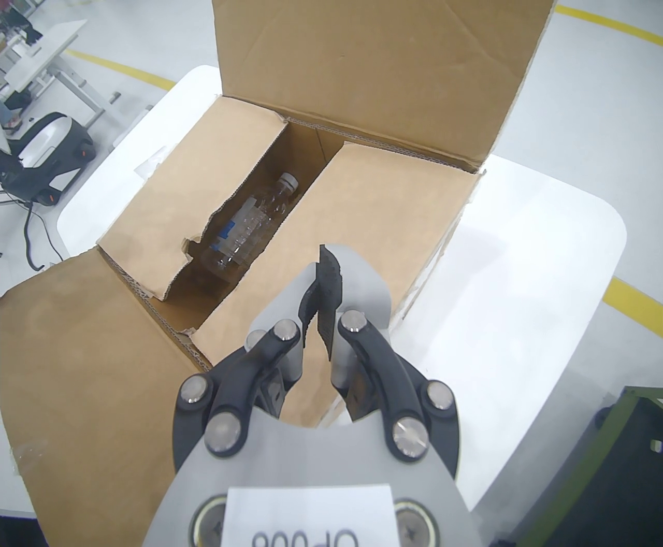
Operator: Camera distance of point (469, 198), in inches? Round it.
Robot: Approx. 7 inches
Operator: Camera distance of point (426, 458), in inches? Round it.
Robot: Approx. 2 inches
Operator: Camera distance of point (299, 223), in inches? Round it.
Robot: Approx. 9 inches
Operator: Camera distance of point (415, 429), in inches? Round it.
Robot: Approx. 2 inches
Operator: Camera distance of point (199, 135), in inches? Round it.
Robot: Approx. 11 inches
